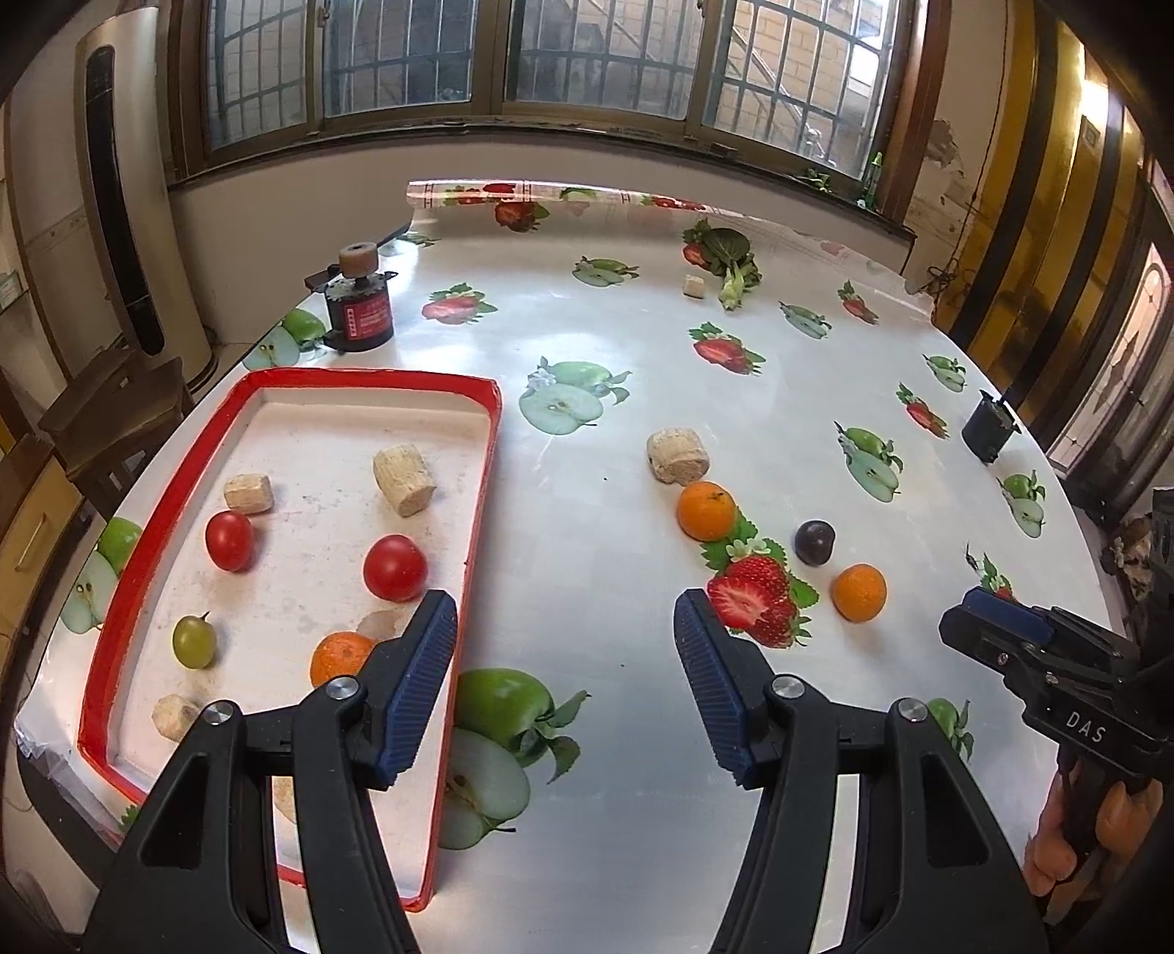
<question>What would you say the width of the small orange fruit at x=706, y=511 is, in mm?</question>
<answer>About 35 mm</answer>
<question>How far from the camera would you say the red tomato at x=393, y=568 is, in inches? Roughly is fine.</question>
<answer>About 8 in</answer>
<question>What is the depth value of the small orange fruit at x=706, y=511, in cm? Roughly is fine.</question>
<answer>About 24 cm</answer>
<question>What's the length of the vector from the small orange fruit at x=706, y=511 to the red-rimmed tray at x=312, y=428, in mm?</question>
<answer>About 266 mm</answer>
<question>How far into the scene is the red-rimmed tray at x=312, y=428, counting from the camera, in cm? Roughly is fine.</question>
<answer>About 28 cm</answer>
